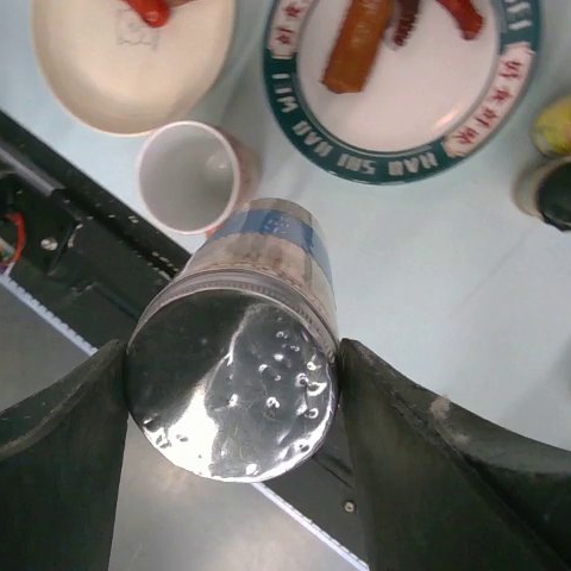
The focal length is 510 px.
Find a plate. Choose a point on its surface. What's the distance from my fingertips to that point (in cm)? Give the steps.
Where the fingertips would meet: at (235, 346), depth ≈ 14.9 cm
Plate: at (386, 136), depth ≈ 40.9 cm
Forward = object depth − fingertip depth = 40.9 − 14.9 = 26.0 cm
Right of the fingertips ≈ 11.9 cm
Down from the fingertips ≈ -13.8 cm
Distance = √(forward² + right² + down²) = √(26.0² + 11.9² + (-13.8)²) = 31.7 cm
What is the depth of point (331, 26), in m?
0.41
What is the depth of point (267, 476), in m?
0.13
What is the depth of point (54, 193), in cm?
52.7
